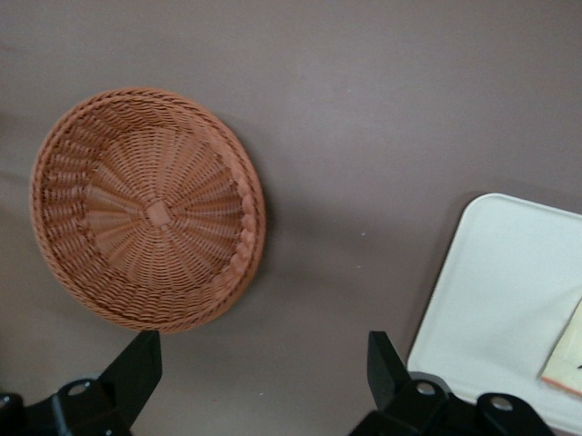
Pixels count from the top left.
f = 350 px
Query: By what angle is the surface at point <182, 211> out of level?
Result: 3 degrees
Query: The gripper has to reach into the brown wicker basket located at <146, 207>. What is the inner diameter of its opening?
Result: 10.7 in
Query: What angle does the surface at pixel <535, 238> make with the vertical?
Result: 89 degrees
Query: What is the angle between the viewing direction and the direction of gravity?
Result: 13 degrees
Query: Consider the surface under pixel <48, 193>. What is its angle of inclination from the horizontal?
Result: 61 degrees
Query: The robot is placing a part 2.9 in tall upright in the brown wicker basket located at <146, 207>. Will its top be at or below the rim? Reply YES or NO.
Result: NO
